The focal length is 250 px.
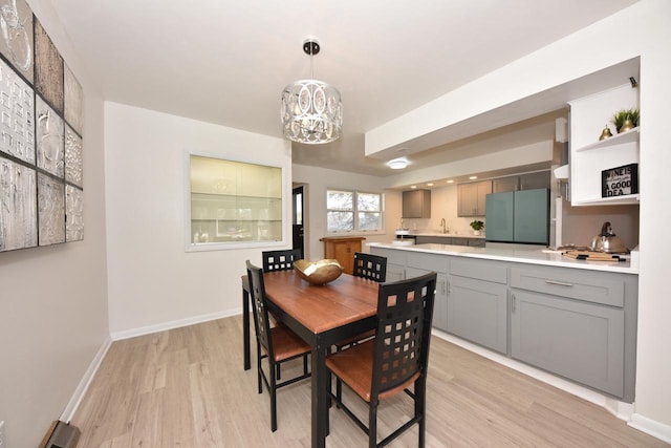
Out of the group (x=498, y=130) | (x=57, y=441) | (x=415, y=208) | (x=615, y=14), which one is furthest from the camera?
(x=415, y=208)

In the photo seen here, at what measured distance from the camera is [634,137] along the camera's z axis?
5.42 ft

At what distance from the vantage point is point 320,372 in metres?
1.12

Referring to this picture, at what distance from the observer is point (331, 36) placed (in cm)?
166

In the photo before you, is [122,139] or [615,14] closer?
[615,14]

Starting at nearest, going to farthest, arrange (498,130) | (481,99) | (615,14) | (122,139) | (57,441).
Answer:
(57,441) < (615,14) < (481,99) < (122,139) < (498,130)

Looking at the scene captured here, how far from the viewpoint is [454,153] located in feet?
13.8

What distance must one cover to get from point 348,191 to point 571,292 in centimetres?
457

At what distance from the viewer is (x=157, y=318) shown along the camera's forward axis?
277cm

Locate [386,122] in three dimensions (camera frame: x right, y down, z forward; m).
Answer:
(0.63, -1.26, 3.05)

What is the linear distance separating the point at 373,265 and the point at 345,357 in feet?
2.90

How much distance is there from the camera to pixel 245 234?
11.3 ft

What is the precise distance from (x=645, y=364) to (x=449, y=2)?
2.39 meters

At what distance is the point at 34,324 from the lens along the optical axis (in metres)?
1.24

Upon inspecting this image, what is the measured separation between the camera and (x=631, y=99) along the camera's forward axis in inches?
67.1

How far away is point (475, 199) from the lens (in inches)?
198

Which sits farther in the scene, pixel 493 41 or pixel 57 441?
pixel 493 41

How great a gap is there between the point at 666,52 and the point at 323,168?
15.1ft

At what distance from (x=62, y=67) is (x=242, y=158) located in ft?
6.12

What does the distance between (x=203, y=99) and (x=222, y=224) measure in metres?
1.52

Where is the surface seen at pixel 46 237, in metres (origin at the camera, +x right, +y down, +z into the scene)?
(-1.47, 0.07, 1.25)

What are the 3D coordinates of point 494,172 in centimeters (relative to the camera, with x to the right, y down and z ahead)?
(283, -91, 436)

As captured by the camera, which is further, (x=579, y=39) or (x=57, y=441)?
(x=579, y=39)
